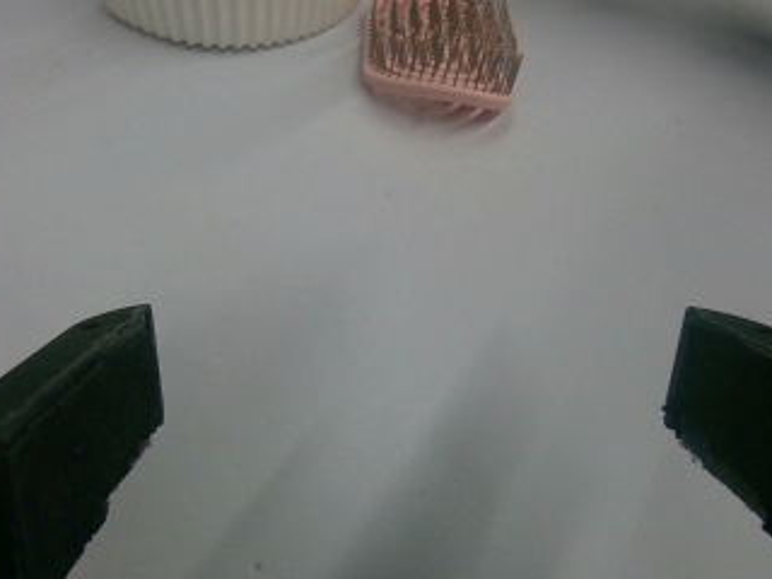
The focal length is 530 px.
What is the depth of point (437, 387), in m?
0.159
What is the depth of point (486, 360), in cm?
16.7
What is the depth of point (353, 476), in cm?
13.9
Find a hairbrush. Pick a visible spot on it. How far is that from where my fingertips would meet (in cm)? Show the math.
Where the fingertips would meet: at (411, 324), depth ≈ 11.4 cm
Hairbrush: at (445, 56), depth ≈ 25.3 cm
Ahead = object depth - fingertip depth = 25.3 - 11.4 = 13.9 cm
Right of the fingertips ≈ 2.8 cm
Down from the fingertips ≈ -12.1 cm
Distance = sqrt(ahead^2 + right^2 + down^2) = sqrt(13.9^2 + 2.8^2 + (-12.1)^2) = 18.6 cm
